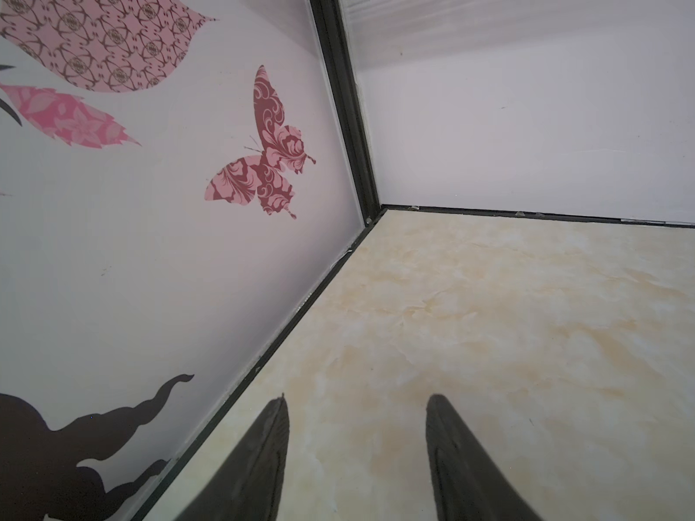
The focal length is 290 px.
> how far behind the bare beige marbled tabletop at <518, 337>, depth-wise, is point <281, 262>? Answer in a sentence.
Point <281, 262> is more remote from the camera than the bare beige marbled tabletop at <518, 337> by 14.1cm.
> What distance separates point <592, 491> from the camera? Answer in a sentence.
Measured from the camera, point <592, 491> is 18.6cm away.
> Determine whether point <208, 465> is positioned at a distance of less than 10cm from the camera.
No.
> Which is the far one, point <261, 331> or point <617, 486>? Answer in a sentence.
As for point <261, 331> and point <617, 486>, the farther away is point <261, 331>.
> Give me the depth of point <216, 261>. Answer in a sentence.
The camera is separated from point <216, 261> by 33.7cm.
